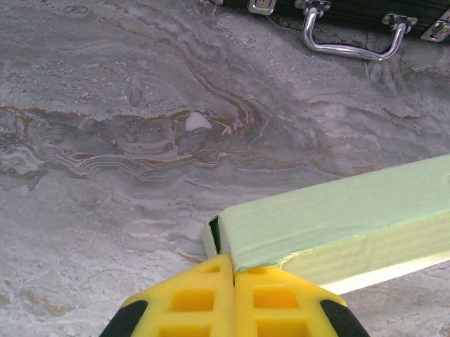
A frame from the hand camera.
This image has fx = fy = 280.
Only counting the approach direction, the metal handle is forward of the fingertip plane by 24.4 centimeters.
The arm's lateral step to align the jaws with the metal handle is 17.1 centimeters right.
